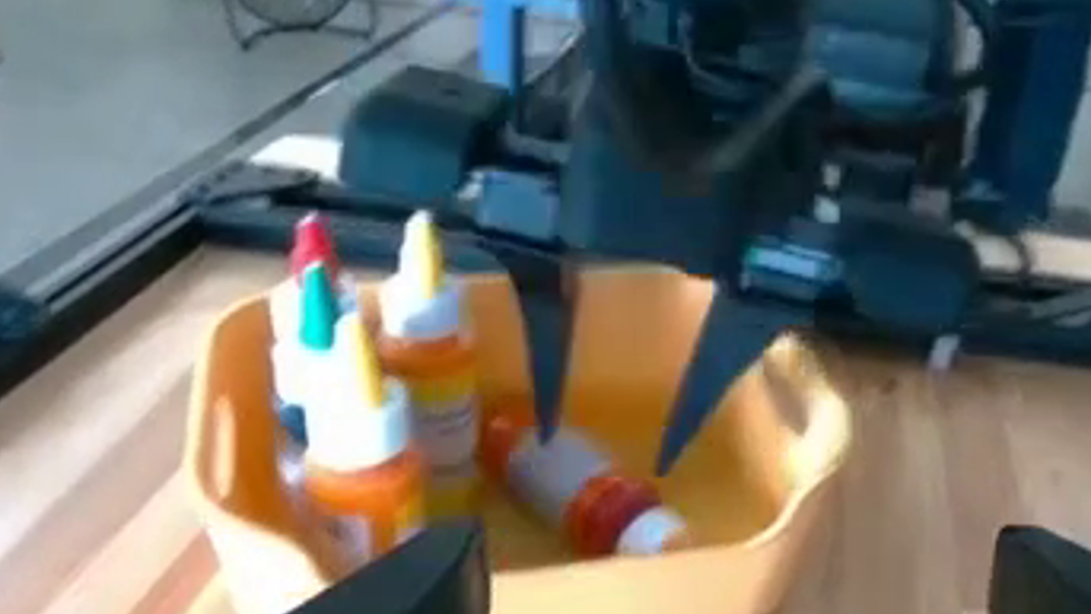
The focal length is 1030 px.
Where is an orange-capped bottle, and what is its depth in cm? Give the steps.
Position in the image: (609, 510)
Edge pixels: (553, 523), (603, 453)
Span in pixels = sqrt((603 - 553)^2 + (523 - 453)^2) = 86 px
Actual span: about 3.2 cm
Depth = focal length * actual span / span in pixels = 1030 * 3.2 / 86 = 38.3 cm
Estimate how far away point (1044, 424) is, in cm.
49.7
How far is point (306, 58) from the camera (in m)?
3.755
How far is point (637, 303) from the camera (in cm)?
42.4
